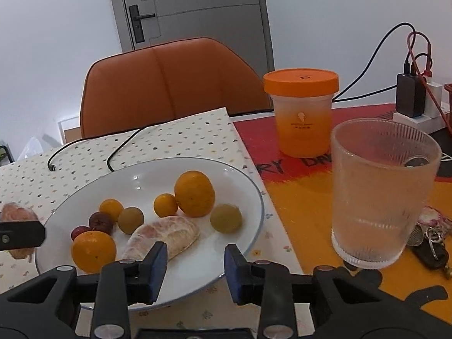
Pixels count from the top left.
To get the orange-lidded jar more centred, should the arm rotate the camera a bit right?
Yes.
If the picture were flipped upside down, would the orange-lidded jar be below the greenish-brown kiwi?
Yes.
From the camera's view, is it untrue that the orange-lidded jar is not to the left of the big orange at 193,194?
No.
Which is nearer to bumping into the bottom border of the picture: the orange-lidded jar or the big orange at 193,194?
The big orange.
